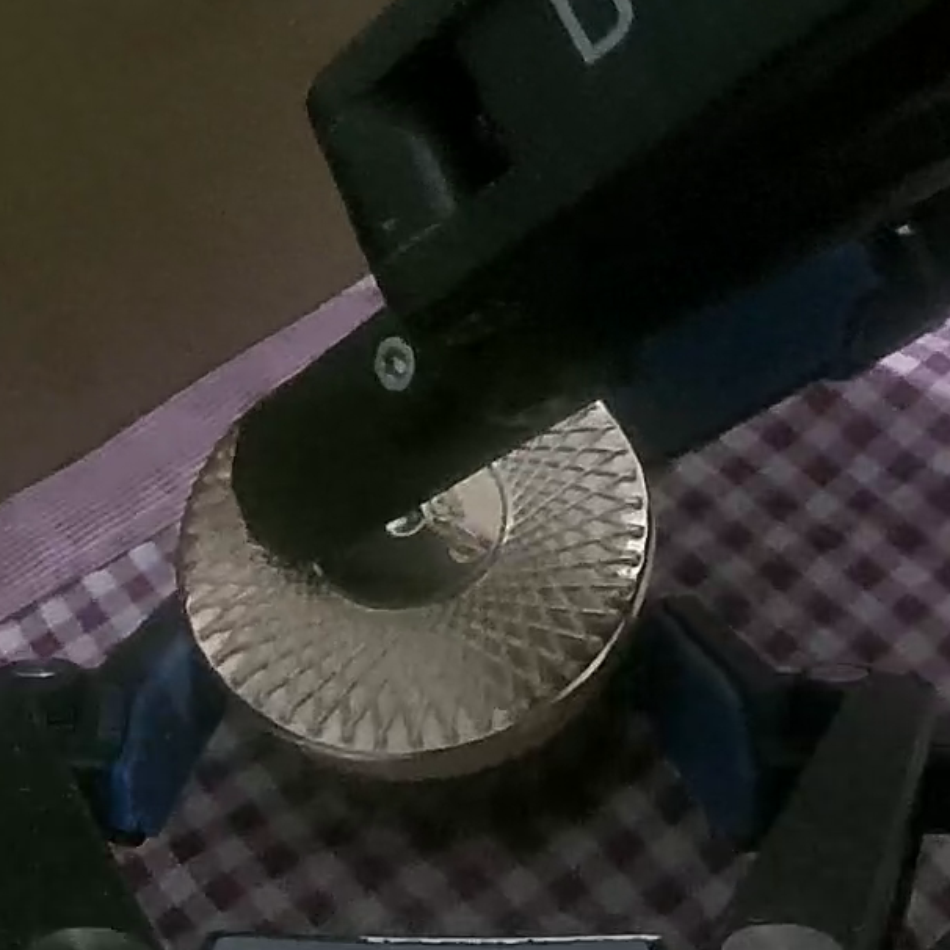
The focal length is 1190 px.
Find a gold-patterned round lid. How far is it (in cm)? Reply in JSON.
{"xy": [461, 635], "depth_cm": 12.5}
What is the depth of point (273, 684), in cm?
12.4
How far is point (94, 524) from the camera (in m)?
0.18
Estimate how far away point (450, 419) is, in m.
0.10
